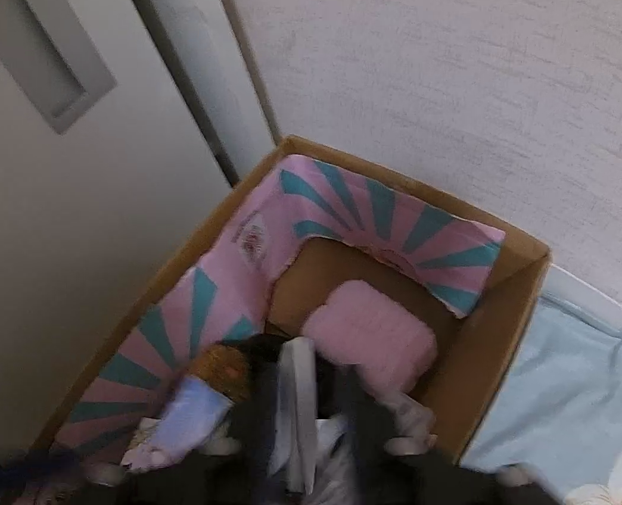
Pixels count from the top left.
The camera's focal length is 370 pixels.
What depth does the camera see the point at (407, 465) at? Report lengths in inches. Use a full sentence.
The point at (407, 465) lies at roughly 2.6 inches from the camera.
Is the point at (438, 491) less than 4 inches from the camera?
yes
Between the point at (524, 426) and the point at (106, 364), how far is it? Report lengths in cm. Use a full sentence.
A string stretched from the point at (106, 364) to the point at (524, 426) would measure 29.0 centimeters.
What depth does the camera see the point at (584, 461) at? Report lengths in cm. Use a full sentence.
The point at (584, 461) is at a depth of 18.5 centimeters.
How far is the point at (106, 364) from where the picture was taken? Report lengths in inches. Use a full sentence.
In this image, the depth of the point at (106, 364) is roughly 7.5 inches.
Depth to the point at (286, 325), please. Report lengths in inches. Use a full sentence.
The estimated depth of the point at (286, 325) from the camera is 11.5 inches.
